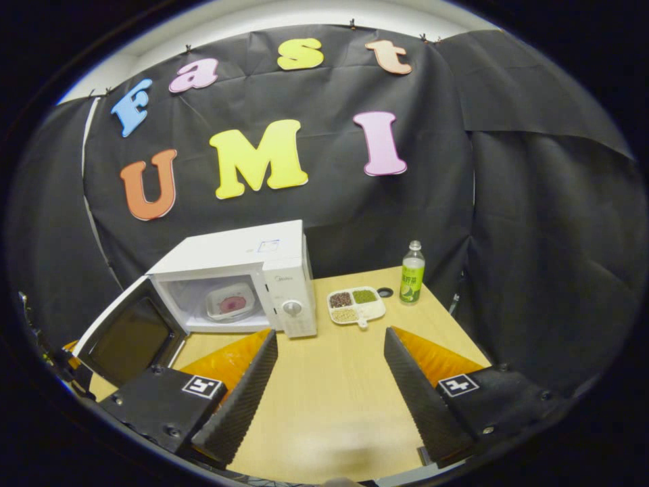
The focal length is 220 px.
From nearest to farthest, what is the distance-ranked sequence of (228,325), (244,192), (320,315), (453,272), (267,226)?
(228,325) < (320,315) < (267,226) < (244,192) < (453,272)

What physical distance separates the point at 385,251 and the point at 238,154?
777 mm

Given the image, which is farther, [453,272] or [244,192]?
[453,272]

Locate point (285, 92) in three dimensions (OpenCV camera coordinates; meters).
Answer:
(-0.156, -0.697, 0.661)

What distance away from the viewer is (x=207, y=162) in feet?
2.423

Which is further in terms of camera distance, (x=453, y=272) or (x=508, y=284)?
(x=453, y=272)

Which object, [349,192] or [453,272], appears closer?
[349,192]

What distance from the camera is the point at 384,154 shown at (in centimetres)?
77.7

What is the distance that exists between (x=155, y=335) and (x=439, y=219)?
114.9 centimetres

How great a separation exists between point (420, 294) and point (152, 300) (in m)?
0.771

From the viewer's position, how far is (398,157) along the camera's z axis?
0.781 metres

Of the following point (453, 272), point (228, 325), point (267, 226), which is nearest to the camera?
point (228, 325)

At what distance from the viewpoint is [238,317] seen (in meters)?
0.543

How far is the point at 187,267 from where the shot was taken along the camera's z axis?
17.11 inches

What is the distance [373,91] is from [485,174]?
0.637 metres

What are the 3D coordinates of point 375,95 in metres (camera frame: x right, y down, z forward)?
(0.211, -0.702, 0.678)

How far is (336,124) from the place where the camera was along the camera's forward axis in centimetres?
73.2

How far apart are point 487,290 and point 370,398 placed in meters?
0.904

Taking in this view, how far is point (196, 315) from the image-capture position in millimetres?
540

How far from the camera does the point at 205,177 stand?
0.758 meters

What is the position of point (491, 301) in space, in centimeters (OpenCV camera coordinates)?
(84.0, 32.2, 81.1)

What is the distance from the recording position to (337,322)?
54.5cm

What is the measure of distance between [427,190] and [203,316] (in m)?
1.000
